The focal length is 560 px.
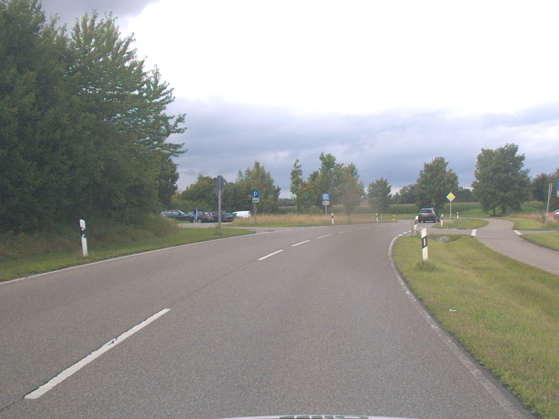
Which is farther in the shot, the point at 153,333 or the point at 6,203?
the point at 6,203

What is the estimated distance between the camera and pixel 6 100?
1726 centimetres

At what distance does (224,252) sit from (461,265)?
735 cm

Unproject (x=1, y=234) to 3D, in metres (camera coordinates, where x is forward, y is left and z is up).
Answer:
(18.26, 8.86, -0.76)

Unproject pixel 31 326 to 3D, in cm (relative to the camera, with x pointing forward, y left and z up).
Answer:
(708, 306, -138)

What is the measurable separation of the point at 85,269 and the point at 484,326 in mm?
9429

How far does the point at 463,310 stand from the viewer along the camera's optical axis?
824 cm

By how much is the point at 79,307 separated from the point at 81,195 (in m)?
13.9

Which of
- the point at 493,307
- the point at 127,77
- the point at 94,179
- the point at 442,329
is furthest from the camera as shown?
the point at 127,77

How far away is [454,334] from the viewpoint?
23.0 ft

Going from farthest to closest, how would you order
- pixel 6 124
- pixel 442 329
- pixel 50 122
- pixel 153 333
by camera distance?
pixel 50 122, pixel 6 124, pixel 442 329, pixel 153 333

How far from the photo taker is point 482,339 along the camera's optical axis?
6.46 m

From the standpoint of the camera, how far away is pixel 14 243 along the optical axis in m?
17.7

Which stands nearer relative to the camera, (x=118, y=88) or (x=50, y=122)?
(x=50, y=122)

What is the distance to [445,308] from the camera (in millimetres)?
8427

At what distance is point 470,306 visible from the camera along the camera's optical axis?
8.55 meters

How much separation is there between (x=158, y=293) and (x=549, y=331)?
6154 millimetres

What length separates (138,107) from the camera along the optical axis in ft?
78.1

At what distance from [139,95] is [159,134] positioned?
2.51 m

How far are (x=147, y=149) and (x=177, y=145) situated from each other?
85.0 inches

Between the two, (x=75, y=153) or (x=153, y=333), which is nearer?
(x=153, y=333)

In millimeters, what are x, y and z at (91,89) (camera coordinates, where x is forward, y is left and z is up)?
(25585, 8470, 5163)

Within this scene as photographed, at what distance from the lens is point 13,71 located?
1857cm
